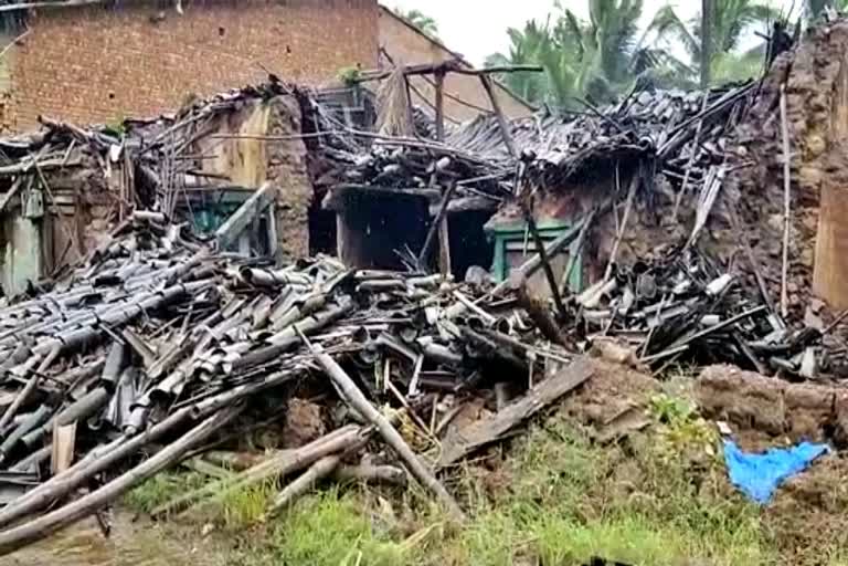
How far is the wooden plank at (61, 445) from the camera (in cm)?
625.8
